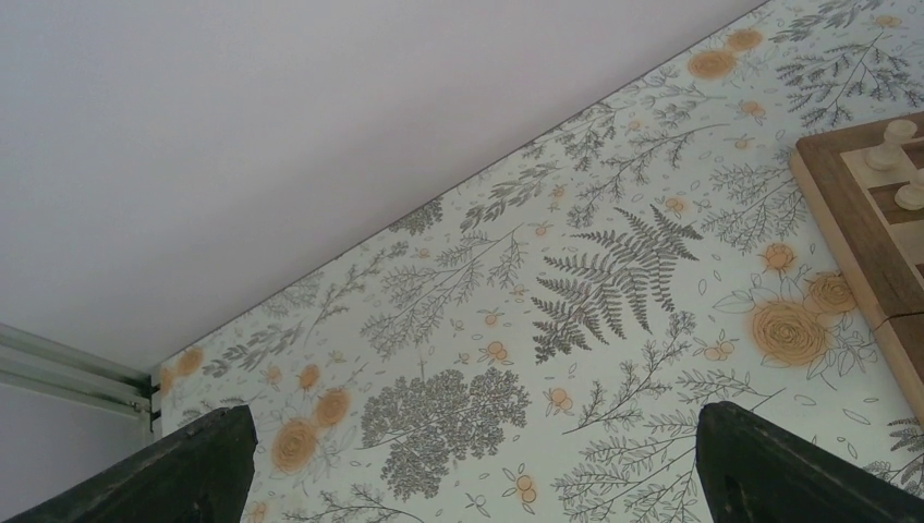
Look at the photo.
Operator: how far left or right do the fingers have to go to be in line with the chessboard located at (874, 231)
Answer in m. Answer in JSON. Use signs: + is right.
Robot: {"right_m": 0.252}
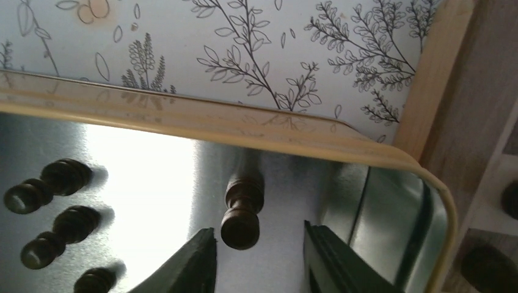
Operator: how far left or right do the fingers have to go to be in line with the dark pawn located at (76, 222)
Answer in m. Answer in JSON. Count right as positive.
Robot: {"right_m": -0.083}
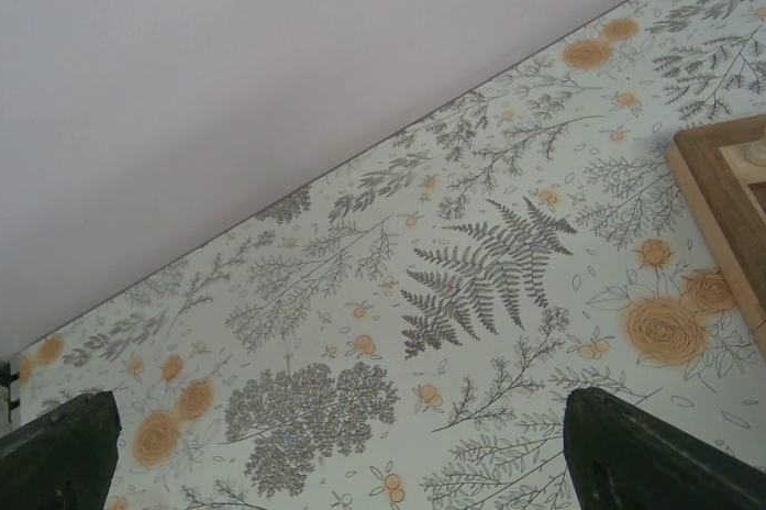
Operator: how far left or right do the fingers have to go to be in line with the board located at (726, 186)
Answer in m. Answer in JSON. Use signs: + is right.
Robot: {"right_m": 0.253}
